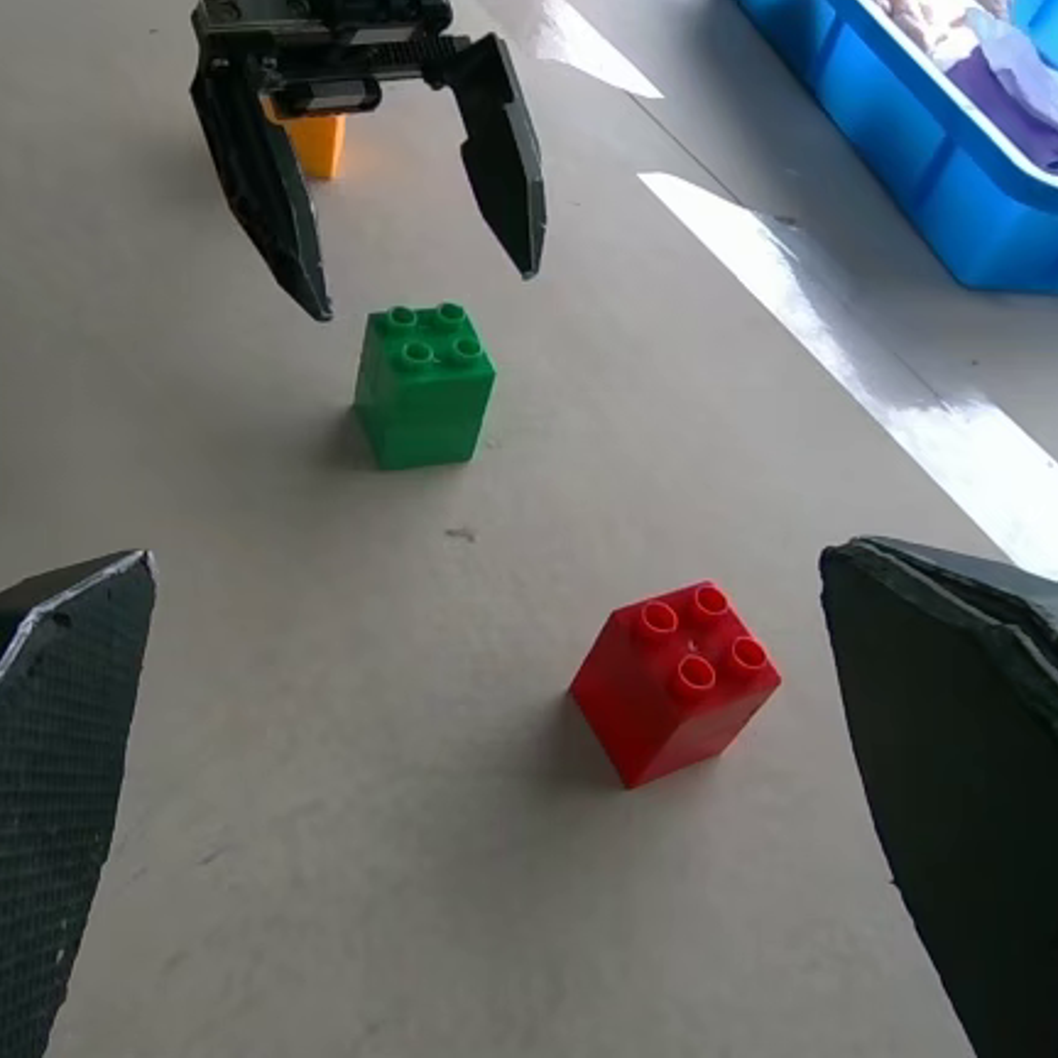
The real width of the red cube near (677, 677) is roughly 4.5 centimeters.
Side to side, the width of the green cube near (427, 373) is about 4.2 centimeters.
